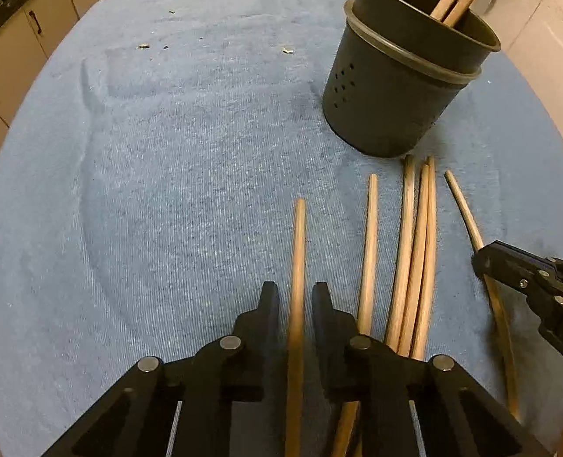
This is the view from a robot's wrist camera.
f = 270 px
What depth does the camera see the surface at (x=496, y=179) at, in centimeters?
16.8 centimeters
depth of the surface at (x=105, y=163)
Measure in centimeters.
14.6 centimeters
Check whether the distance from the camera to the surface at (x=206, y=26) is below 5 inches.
nope
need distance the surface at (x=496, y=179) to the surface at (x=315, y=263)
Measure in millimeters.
172 millimeters
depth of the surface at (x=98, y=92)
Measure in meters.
0.168 meters
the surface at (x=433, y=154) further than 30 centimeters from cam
nope
